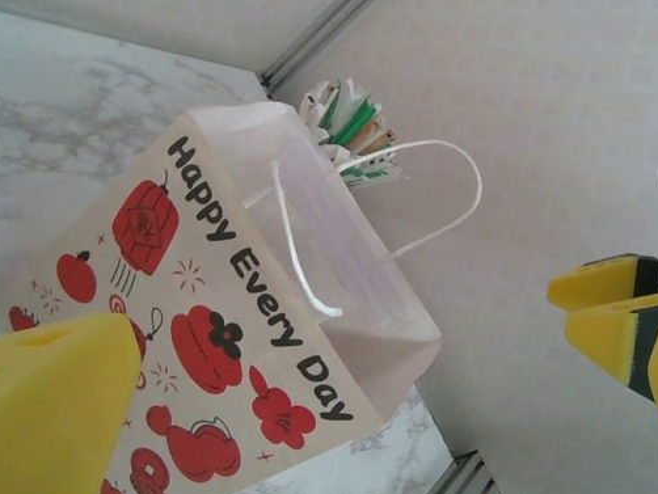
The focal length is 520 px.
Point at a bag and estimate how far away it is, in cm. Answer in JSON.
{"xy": [265, 374], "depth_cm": 29.8}
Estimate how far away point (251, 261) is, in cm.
28.7
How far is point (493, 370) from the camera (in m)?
0.772
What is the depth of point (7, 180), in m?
0.467
